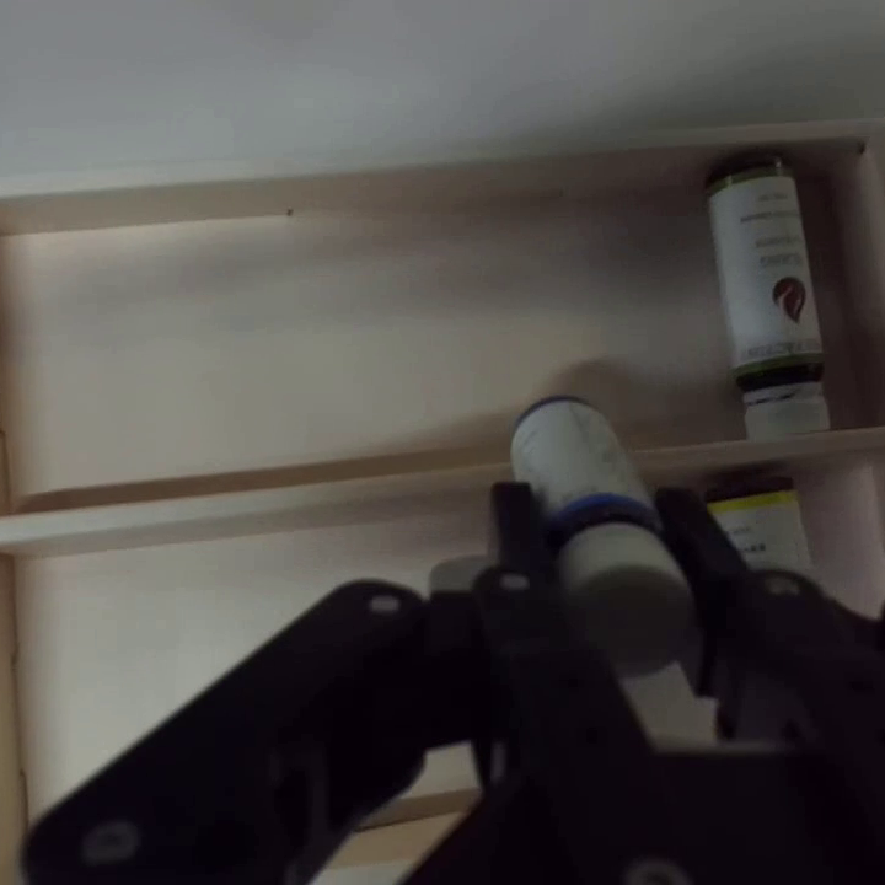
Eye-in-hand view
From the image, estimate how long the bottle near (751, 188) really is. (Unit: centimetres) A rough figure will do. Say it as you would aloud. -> Eight centimetres
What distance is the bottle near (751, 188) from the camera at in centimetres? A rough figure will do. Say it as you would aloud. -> Twenty-five centimetres
